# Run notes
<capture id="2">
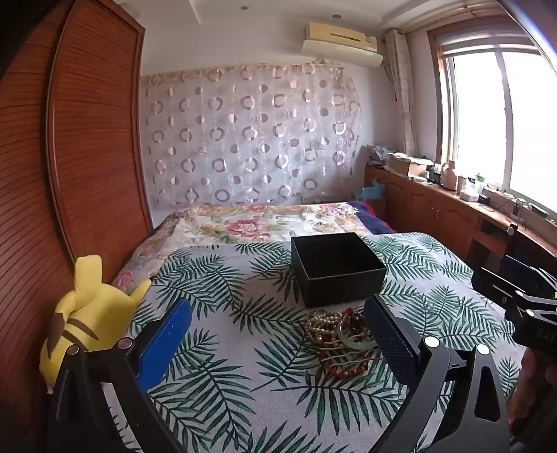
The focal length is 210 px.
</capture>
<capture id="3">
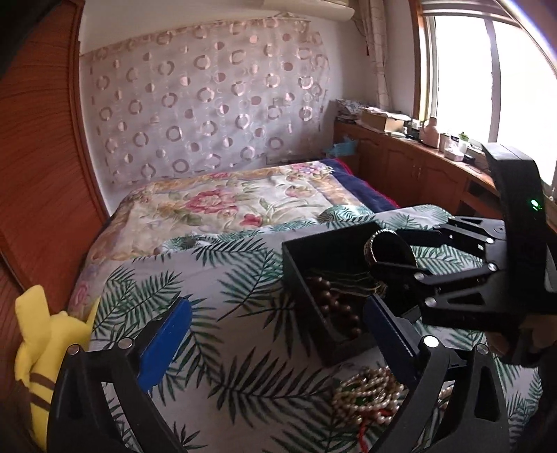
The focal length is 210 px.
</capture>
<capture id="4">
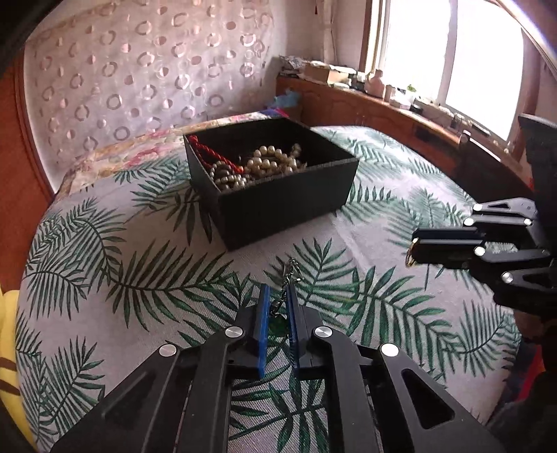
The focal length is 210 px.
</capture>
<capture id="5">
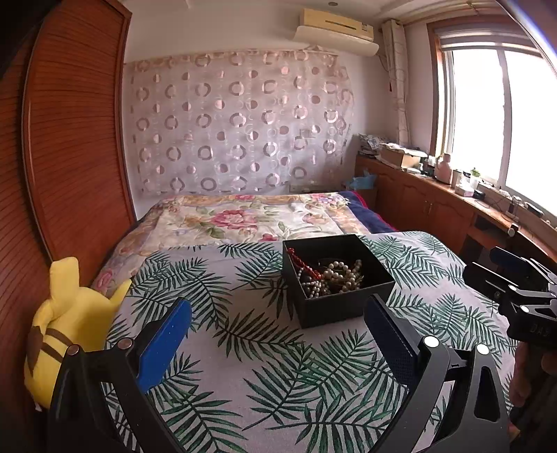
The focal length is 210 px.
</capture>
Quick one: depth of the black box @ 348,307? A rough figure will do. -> 25 cm
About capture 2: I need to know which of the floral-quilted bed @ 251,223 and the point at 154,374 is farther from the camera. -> the floral-quilted bed @ 251,223
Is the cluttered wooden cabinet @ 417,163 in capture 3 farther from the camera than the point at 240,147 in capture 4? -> yes
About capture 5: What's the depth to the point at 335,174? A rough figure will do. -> 215 cm
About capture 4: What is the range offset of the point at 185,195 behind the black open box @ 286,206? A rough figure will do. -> 5 cm
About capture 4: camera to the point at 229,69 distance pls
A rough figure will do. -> 148 cm
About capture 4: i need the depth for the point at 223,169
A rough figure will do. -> 19 cm
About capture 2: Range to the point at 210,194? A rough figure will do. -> 212 cm
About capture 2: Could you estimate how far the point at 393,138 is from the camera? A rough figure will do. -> 202 cm
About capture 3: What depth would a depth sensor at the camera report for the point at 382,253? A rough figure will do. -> 21 cm
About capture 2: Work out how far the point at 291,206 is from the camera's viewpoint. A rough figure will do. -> 154 cm
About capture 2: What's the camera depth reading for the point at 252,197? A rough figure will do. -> 220 cm
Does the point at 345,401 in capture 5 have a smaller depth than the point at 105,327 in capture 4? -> no
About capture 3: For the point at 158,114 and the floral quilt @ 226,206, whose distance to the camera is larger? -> the point at 158,114
